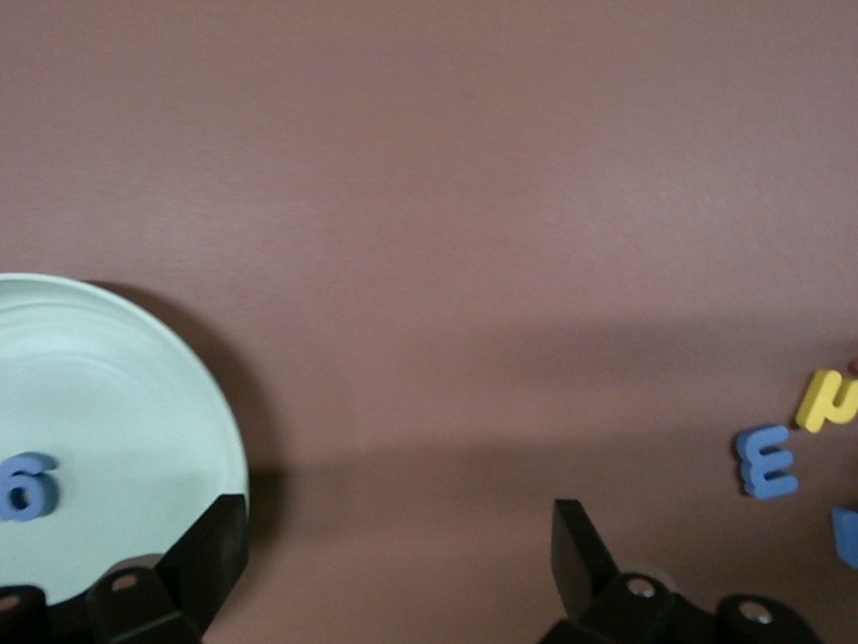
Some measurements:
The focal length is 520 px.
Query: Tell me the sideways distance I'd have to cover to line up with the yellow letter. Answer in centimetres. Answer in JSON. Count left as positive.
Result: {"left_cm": -21.8}
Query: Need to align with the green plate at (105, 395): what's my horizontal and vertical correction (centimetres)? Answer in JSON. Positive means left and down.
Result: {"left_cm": 15.3, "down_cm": -2.1}
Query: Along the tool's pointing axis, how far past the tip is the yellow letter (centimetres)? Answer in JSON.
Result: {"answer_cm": 10.6}
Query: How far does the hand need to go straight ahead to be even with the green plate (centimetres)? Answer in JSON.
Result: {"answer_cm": 9.4}
